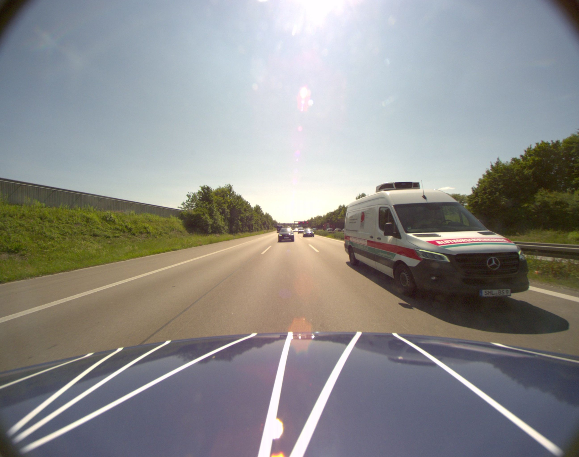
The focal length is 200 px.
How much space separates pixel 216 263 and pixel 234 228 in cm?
4292

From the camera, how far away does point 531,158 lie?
29496mm

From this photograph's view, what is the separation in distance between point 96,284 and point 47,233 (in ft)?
36.9

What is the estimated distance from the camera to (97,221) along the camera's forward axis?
1787 centimetres

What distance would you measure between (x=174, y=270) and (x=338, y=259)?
24.9 feet

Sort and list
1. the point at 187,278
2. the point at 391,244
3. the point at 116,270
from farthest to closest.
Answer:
the point at 116,270 > the point at 187,278 > the point at 391,244

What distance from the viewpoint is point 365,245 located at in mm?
6625

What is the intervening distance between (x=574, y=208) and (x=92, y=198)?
4869cm

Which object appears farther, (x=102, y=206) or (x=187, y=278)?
(x=102, y=206)

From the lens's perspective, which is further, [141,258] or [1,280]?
[141,258]

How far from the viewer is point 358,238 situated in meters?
7.17

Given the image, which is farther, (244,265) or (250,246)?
(250,246)

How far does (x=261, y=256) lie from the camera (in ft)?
40.9

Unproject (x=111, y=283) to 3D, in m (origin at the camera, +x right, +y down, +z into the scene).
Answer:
(-6.19, 1.83, 7.02)

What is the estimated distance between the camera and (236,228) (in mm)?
53249

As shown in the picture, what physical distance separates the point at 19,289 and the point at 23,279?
1680 millimetres

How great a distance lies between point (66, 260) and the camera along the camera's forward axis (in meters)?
11.7

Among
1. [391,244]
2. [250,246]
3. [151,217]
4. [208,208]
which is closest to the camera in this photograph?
[391,244]

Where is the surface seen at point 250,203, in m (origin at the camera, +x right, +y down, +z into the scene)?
(-14.84, -9.99, 74.75)

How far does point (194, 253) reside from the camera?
51.4ft

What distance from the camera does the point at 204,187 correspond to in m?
41.8

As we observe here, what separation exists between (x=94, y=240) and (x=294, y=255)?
15.7 meters

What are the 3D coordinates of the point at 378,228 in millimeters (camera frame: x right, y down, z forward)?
(3579, -101, 8279)
